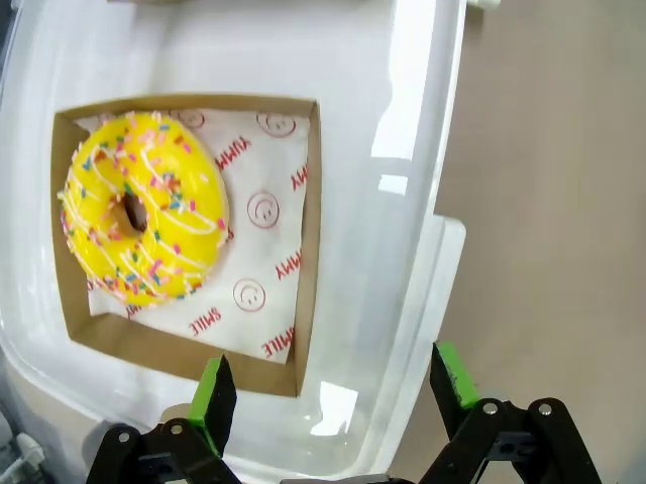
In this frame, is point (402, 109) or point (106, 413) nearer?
point (402, 109)

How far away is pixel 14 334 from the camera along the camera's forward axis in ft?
0.698

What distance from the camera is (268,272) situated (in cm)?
18.0

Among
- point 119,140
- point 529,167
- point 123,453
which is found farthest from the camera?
point 529,167

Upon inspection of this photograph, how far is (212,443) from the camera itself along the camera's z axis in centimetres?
9.5

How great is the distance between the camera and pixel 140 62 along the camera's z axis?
16.4 cm

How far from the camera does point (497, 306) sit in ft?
0.583

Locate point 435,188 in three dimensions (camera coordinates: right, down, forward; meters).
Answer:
(0.048, -0.025, 0.148)

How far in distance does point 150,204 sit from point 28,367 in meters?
0.205

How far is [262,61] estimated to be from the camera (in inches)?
6.24

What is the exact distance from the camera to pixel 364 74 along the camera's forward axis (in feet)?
0.505

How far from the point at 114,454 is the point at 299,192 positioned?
13.2 centimetres

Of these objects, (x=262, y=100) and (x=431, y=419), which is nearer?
(x=262, y=100)

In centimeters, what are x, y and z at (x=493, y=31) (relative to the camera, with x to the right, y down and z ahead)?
(8.5, -10.8, 14.7)

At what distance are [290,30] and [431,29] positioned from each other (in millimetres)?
66

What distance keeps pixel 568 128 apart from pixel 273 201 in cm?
15.8

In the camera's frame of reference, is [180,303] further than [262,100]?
Yes

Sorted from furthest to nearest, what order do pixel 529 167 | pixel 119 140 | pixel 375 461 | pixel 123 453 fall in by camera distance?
pixel 375 461 > pixel 529 167 > pixel 119 140 > pixel 123 453

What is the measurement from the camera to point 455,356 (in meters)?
0.122

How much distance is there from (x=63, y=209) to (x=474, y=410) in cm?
20.1

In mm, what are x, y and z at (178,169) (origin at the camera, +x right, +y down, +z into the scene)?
(-60, -32, 141)

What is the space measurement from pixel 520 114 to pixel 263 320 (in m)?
0.168

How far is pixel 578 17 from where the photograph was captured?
0.448 ft
